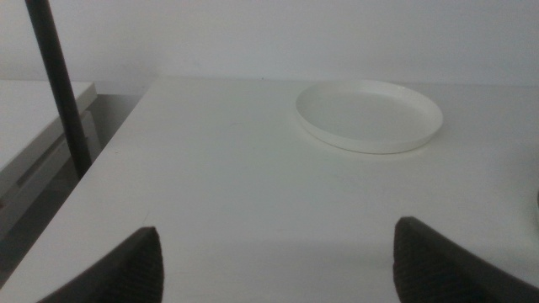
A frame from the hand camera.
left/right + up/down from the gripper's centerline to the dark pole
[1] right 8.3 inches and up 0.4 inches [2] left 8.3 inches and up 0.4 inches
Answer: [2] left 8.3 inches and up 0.4 inches
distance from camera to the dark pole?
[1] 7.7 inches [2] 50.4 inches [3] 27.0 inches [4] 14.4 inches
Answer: [4] 14.4 inches
